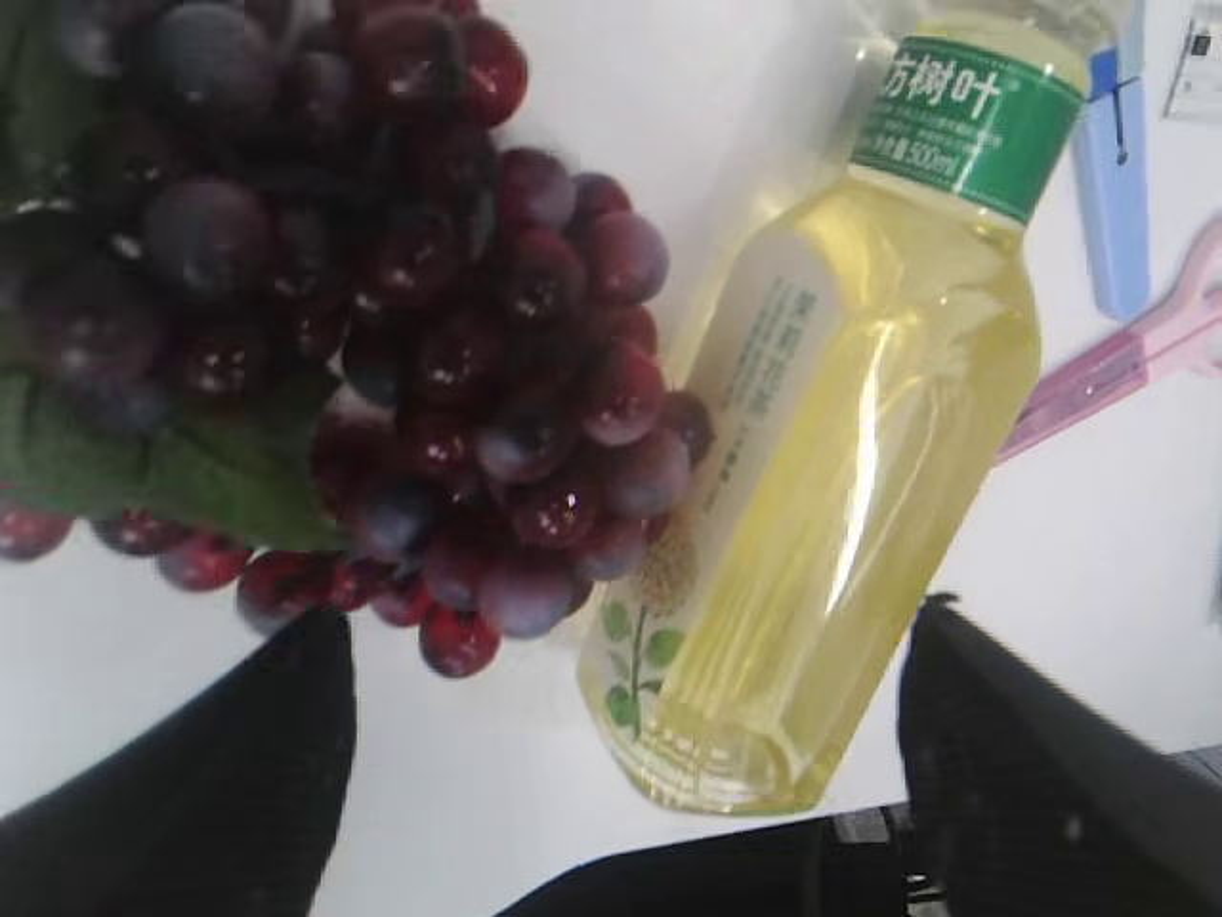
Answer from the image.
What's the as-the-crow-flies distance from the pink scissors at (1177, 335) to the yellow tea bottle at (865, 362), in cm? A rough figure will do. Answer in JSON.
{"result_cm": 16}
